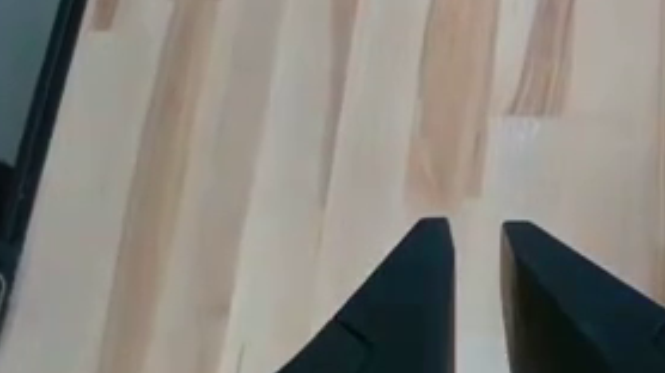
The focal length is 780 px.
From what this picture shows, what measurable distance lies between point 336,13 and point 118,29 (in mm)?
146

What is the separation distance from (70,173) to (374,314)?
0.454 m

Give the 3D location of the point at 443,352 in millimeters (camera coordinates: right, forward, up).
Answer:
(10, 70, -15)

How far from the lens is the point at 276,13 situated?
1.598 ft

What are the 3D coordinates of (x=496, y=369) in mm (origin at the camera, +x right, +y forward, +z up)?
(85, 402, -94)

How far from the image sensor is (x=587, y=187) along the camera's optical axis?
1.341ft

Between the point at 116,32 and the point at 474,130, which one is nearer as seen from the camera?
the point at 474,130

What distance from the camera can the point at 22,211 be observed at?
499mm

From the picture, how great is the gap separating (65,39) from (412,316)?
498 mm

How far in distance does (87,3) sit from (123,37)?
0.040 m

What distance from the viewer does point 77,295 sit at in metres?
0.478

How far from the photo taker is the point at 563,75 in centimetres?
42.7

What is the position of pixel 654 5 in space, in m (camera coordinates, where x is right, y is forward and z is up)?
(0.185, 0.420, 0.103)

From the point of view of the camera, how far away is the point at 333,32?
47.3 centimetres

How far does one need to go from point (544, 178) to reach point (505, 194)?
2.3 cm

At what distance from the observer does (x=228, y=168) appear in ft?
1.545

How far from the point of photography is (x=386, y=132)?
1.472 ft

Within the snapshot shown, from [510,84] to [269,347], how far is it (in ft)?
0.652

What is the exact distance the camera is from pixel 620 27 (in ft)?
1.387
